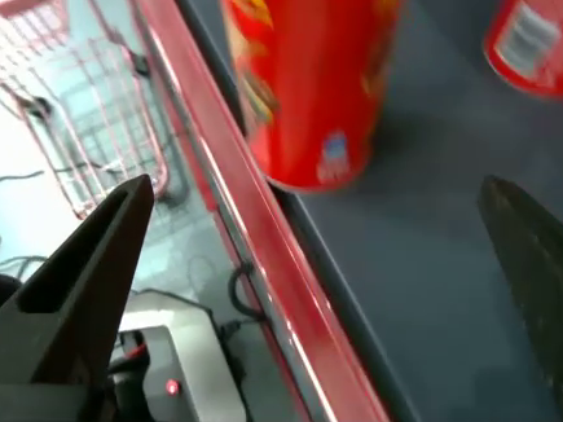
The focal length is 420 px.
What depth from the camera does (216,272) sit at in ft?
3.82

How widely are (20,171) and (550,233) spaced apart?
1.50 meters

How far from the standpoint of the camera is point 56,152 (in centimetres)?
131.4

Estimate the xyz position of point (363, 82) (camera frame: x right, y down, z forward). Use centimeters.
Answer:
(3.2, -5.0, 16.4)

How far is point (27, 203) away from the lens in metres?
1.27

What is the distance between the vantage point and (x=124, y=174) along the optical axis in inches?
49.53

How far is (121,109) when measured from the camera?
4.414 feet

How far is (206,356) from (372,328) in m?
0.78

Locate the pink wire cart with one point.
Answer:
(62, 77)

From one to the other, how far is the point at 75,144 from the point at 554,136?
4.442 ft

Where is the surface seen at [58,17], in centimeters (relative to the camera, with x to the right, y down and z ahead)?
(-36.5, -31.8, 68.7)

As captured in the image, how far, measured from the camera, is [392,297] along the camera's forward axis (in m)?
0.19

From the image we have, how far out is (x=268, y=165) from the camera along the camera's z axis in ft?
0.71

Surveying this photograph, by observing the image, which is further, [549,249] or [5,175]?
[5,175]

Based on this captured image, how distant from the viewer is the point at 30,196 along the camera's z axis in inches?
50.21

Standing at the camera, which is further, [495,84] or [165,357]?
[165,357]

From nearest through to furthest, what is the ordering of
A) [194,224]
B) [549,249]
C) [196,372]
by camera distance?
[549,249], [196,372], [194,224]

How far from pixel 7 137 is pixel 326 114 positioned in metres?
1.50
